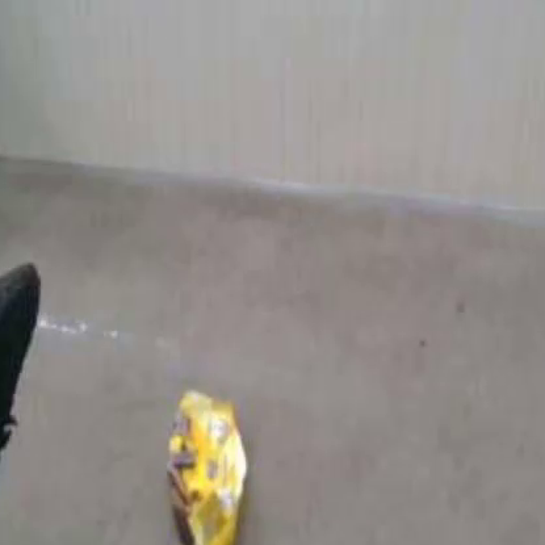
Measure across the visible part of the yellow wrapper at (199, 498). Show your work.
Actual size ~ 6.9 cm
Endpoints: (171, 498), (240, 498)
Apparent size = 240 - 171 = 69 px
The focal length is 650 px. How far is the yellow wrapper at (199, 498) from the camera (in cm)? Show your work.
Distance = focal length * actual size / apparent size = 650 * 6.9 / 69 = 65.0 cm
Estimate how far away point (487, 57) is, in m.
1.049
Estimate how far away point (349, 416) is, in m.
0.731
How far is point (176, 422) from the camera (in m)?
0.691
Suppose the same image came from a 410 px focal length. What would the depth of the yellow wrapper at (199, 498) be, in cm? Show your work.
Distance = focal length * actual size / apparent size = 410 * 6.9 / 69 = 41.0 cm
